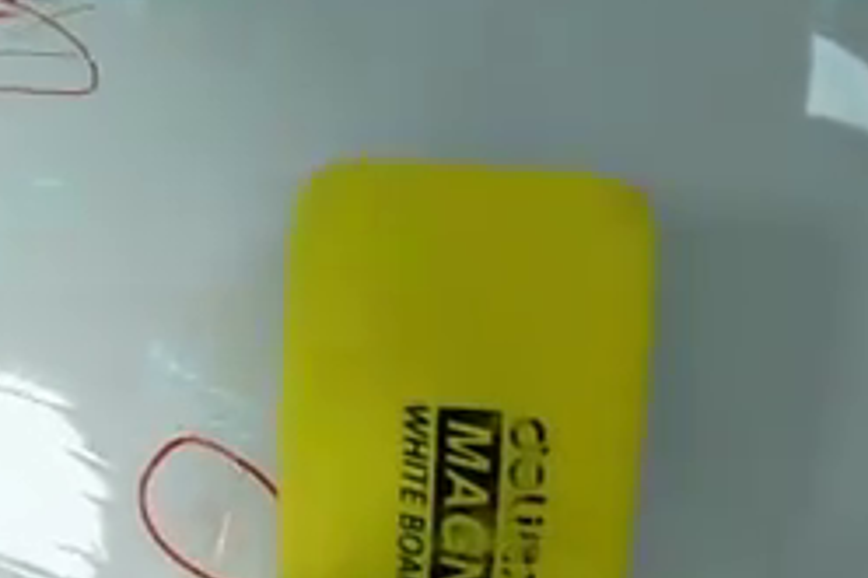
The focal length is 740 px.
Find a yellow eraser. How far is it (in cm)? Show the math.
Location: (467, 306)
Edges: (281, 509), (627, 529)
Size in the image = √((627 - 281)² + (529 - 509)²) = 347 px
Actual size ≈ 4.3 cm
Depth = focal length × actual size / size in the image = 740 × 4.3 / 347 = 9.2 cm
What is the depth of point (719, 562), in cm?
12.2
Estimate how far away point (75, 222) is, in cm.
12.3
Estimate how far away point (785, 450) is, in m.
0.123
